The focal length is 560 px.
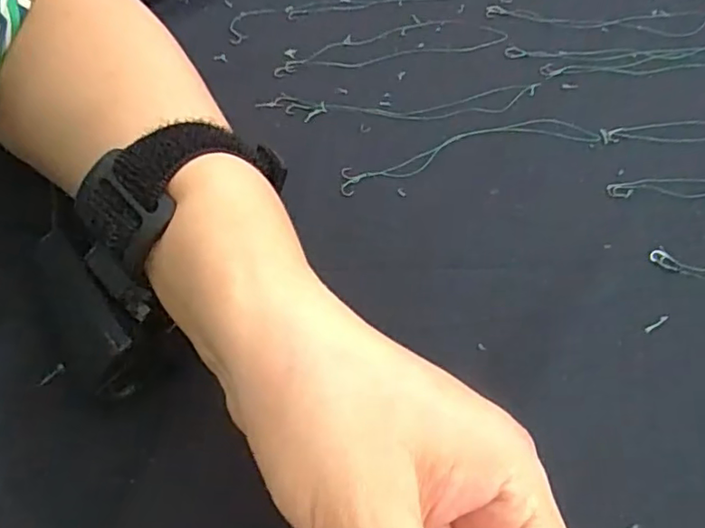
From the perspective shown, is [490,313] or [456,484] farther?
[490,313]

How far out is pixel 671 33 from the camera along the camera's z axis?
365 mm

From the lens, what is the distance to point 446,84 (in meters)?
0.337

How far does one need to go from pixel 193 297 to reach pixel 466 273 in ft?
0.460

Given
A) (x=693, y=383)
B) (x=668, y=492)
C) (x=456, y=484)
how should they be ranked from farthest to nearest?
(x=693, y=383) > (x=668, y=492) > (x=456, y=484)

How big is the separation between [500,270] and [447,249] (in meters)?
0.027

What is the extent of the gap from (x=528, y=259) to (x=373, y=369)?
0.487 feet

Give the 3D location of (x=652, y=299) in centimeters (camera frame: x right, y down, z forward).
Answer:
(14.3, 1.7, 25.8)

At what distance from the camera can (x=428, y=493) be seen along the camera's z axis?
14.3 cm

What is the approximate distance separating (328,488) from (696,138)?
0.299m

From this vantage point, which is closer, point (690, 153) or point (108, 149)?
point (108, 149)

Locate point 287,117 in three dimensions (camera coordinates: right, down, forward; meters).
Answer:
(-0.037, -0.083, 0.323)

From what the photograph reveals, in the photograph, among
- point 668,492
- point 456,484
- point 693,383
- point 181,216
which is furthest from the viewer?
point 693,383

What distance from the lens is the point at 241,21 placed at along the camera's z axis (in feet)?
1.189

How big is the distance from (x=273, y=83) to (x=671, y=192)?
23.4cm

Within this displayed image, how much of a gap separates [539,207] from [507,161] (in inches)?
1.41

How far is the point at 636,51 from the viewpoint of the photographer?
35.6cm

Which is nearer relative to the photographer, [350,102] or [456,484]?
[456,484]

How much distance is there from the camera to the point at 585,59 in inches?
13.91

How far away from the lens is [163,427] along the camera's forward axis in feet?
0.756

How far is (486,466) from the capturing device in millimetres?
143

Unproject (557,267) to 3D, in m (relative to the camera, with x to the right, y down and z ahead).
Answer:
(0.100, 0.002, 0.268)

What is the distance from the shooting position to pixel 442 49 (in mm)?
361
